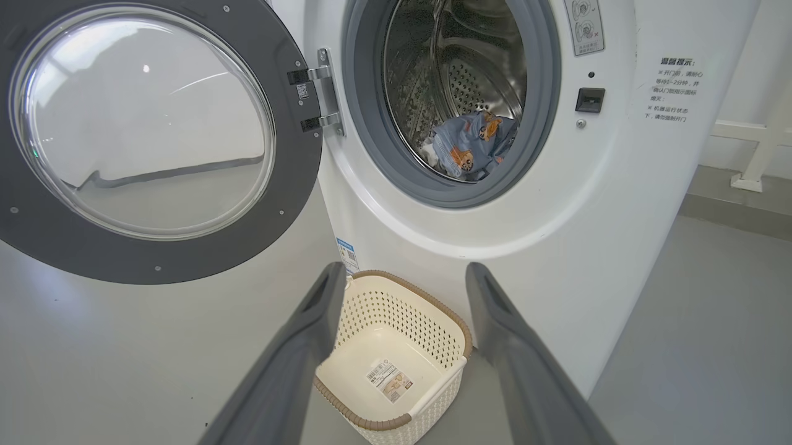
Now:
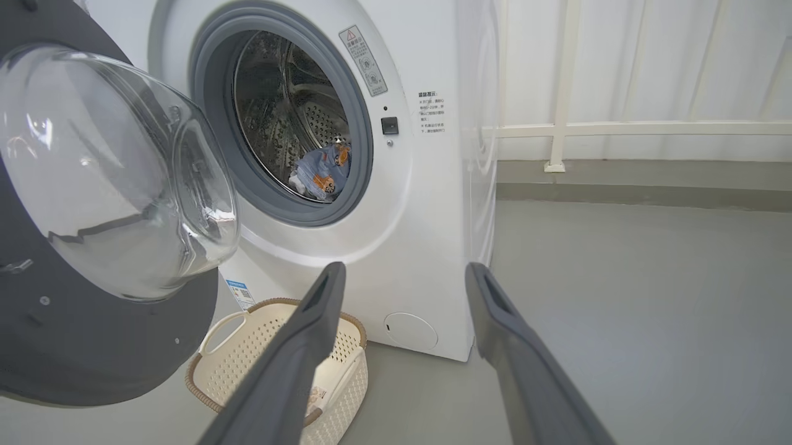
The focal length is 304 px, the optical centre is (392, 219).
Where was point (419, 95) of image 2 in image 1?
[663, 62]
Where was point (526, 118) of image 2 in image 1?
[725, 111]
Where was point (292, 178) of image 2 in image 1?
[425, 146]
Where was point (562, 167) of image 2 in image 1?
[758, 185]
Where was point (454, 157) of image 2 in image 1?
[688, 161]
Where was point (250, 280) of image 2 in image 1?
[359, 246]
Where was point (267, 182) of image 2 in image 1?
[398, 147]
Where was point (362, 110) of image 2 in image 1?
[553, 74]
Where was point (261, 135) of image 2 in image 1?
[398, 92]
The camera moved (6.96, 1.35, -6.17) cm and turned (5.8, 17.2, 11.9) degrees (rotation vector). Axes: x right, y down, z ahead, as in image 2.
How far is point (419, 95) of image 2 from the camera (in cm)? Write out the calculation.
In image 1: (663, 62)
Lens distortion: too large to triangulate
Depth: about 32.6 cm
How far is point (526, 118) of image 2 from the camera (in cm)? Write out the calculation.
In image 1: (725, 111)
Lens distortion: too large to triangulate
Depth: about 98.7 cm
